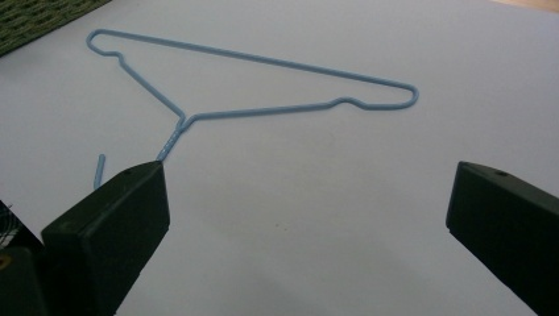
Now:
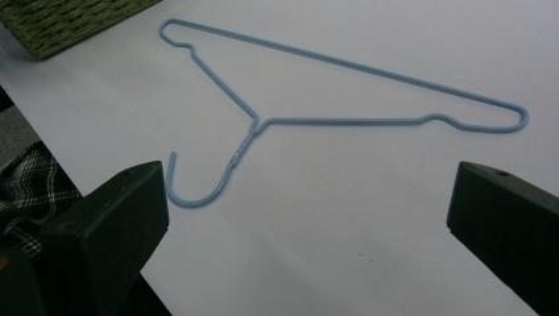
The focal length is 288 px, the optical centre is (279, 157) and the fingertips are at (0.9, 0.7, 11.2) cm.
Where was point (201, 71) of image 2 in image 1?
[129, 77]
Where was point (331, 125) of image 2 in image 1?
[252, 116]
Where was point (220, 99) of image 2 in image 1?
[148, 101]
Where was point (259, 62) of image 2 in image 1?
[185, 65]
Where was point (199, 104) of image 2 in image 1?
[128, 108]
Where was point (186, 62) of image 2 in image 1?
[115, 70]
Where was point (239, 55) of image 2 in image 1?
[166, 60]
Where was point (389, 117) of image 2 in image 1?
[303, 104]
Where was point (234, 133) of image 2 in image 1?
[161, 132]
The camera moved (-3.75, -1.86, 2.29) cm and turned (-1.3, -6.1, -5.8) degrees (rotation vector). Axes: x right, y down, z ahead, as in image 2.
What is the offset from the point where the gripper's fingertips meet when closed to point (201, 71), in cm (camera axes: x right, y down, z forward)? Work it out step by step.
In image 1: (129, 77)
Lens distortion: small
Without the rotation = (129, 77) rotated by (1.3, 6.1, 5.8) degrees = (174, 61)
Parallax in x = 174 - 201 = -27 px
Pixels from centre = 174 - 279 = -105 px
Depth = (focal length * move right - pixels from centre * move ahead) / parallax = (288 * (-3.75) - (-105) * 2.29) / (-27) = (-1080 - (-240.45)) / (-27) = -839.55 / (-27) = 31.1 cm
Right of the camera = (x - centre x) * depth / focal length = (201 - 279) * 31.1 / 288 = -8.4 cm
Down from the camera = (y - centre y) * depth / focal length = (71 - 157) * 31.1 / 288 = -9.3 cm
From the fingertips = (right, down, depth) - fingertips = (-8.4, -9.3, 31.1) - (0.9, 0.7, 11.2) = (-9.3, -10.0, 19.9) cm
Between the fingers? no
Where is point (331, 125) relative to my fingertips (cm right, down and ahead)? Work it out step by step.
In image 1: (252, 116)
Lens distortion: small
Without the rotation = (252, 116) rotated by (1.3, 6.1, 5.8) degrees = (287, 109)
Parallax in x = 287 - 331 = -44 px
Pixels from centre = 287 - 279 = 8 px
Depth = (focal length * move right - pixels from centre * move ahead) / parallax = (288 * (-3.75) - 8 * 2.29) / (-44) = (-1080 - 18.32) / (-44) = -1098.32 / (-44) = 25.0 cm
Right of the camera = (x - centre x) * depth / focal length = (331 - 279) * 25.0 / 288 = 4.5 cm
Down from the camera = (y - centre y) * depth / focal length = (125 - 157) * 25.0 / 288 = -2.8 cm
From the fingertips = (right, down, depth) - fingertips = (4.5, -2.8, 25.0) - (0.9, 0.7, 11.2) = (3.6, -3.5, 13.8) cm
Between the fingers? no
